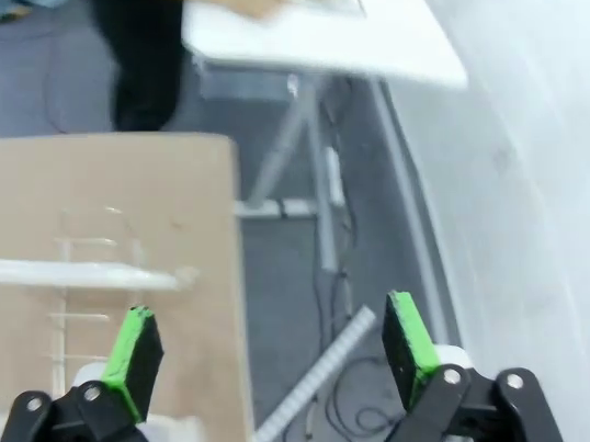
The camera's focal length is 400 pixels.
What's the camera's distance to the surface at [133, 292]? 0.43 m
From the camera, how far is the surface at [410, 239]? 1.84 m
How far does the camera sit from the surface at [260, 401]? 1.41 m
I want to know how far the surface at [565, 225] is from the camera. 1.12 m
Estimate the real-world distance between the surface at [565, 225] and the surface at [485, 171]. 0.43 m
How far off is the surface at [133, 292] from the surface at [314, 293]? 1.27 m
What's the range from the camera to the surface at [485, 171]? 1.47 m
